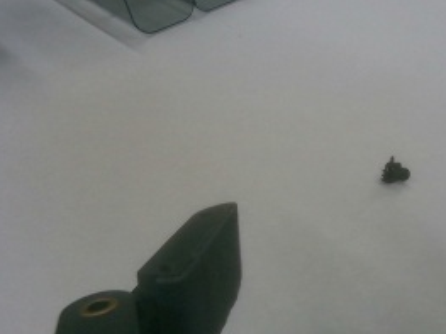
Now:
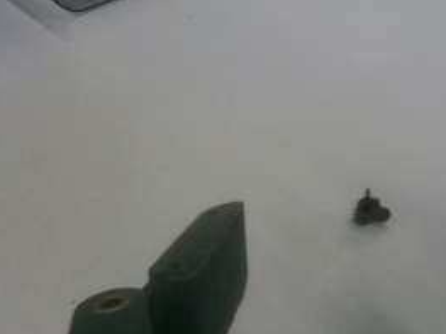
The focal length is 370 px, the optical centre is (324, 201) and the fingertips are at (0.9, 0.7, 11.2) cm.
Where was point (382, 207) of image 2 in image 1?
[403, 169]
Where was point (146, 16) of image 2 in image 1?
[204, 35]
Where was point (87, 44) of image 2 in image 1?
[160, 58]
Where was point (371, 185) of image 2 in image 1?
[394, 155]
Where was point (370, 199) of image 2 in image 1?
[394, 163]
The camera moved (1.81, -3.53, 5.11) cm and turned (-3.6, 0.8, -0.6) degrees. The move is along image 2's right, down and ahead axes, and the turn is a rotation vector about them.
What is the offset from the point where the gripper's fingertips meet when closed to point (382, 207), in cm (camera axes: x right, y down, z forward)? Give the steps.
Match in image 1: (403, 169)
Lens distortion: small
Corrected for the turn = (403, 169) rotated by (3.6, -0.8, 0.6) degrees = (399, 146)
Shift in y = 146 - 207 = -61 px
Pixels from centre = 146 - 201 = -55 px
Depth = (focal length · move down - pixels from centre · move ahead) / shift = (370 · (-3.53) - (-55) · 5.11) / (-61) = (-1306.1 - (-281.05)) / (-61) = -1025.05 / (-61) = 16.8 cm
Right of the camera = (x - centre x) · depth / focal length = (382 - 324) · 16.8 / 370 = 2.6 cm
Down from the camera = (y - centre y) · depth / focal length = (207 - 201) · 16.8 / 370 = 0.3 cm
Offset = (right, down, depth) - fingertips = (2.6, 0.3, 16.8) - (0.9, 0.7, 11.2) = (1.7, -0.4, 5.6) cm
Would the fingertips close on that exact spot? no
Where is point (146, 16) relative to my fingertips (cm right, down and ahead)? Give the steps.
Match in image 1: (204, 35)
Lens distortion: small
Corrected for the turn = (204, 35) rotated by (3.6, -0.8, 0.6) degrees = (196, 4)
Shift in x = 196 - 146 = 50 px
Pixels from centre = 196 - 324 = -128 px
Depth = (focal length · move right - pixels from centre · move ahead) / shift = (370 · 1.81 - (-128) · 5.11) / 50 = (669.7 - (-654.08)) / 50 = 1323.78 / 50 = 26.5 cm
Right of the camera ≈ -12.9 cm
Down from the camera ≈ -13.5 cm
Offset = (right, down, depth) - fingertips = (-12.9, -13.5, 26.5) - (0.9, 0.7, 11.2) = (-13.8, -14.2, 15.3) cm
Would the fingertips close on that exact spot? no
